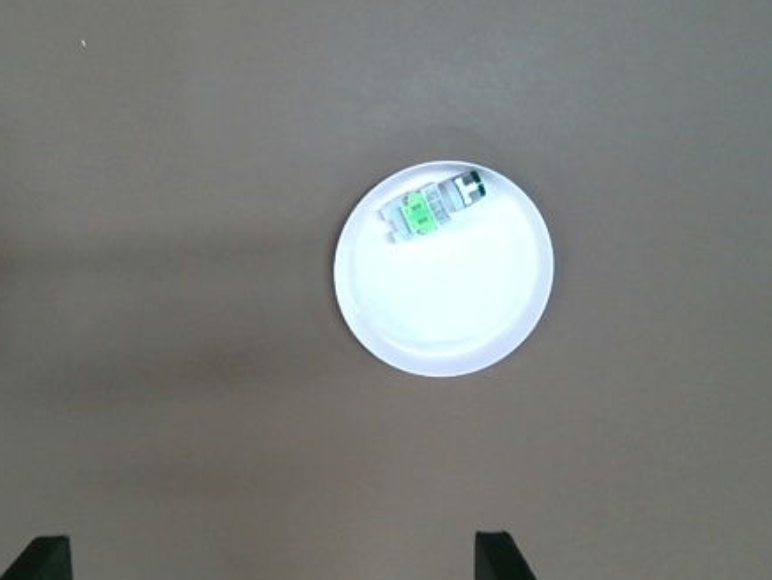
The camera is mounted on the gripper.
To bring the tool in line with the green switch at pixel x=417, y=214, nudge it right.
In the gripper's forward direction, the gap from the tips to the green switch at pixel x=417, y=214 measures 40cm.
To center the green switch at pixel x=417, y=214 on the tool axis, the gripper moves 10cm to the right and 8cm up.
